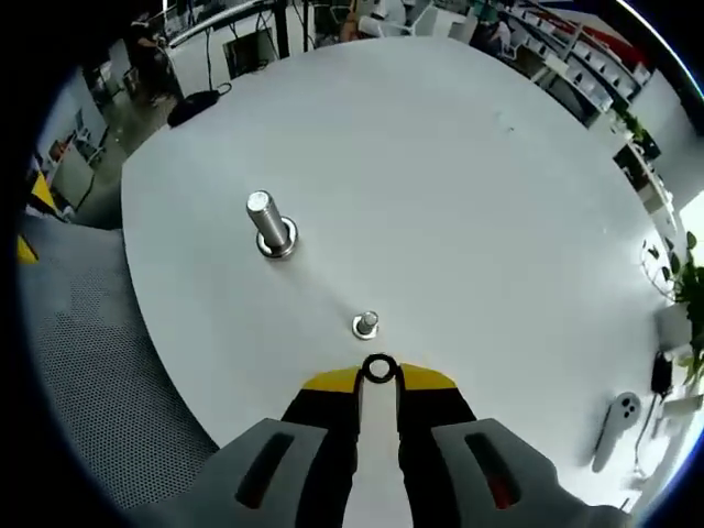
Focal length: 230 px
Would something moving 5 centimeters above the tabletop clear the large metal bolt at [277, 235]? nope
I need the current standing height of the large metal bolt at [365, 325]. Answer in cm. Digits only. 1.6
